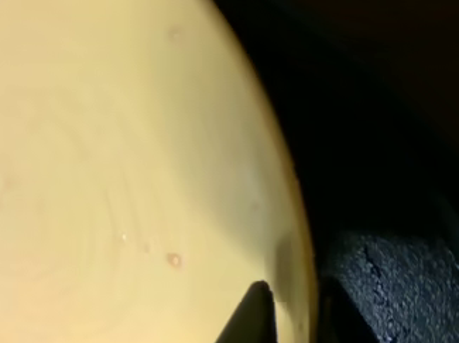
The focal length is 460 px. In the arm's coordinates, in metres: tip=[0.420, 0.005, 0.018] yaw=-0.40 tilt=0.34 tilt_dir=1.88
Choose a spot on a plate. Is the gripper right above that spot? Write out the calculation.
Plate: at (48, 164)
Going straight down, the gripper lands at: (283, 312)
Gap right in the image ≈ -0.061 m
Gap up in the image ≈ 0.028 m
Image right, in the arm's axes = (cos(yaw), sin(yaw)) = (cos(-0.40), sin(-0.40)) = (0.921, -0.389)
Image up, in the arm's axes = (-sin(yaw), cos(yaw)) = (0.389, 0.921)
Move = gap right × image right + gap up × image up = -0.061 × (0.921, -0.389) + 0.028 × (0.389, 0.921) = (-0.045, 0.050) m
New position = tip + move = (0.420, 0.005) + (-0.045, 0.050) = (0.375, 0.055) m
Distance to move = √((-0.045)² + 0.050²) = 0.067 m
Lined up (within 0.02 m)? 0.067 ≥ 0.02, so no
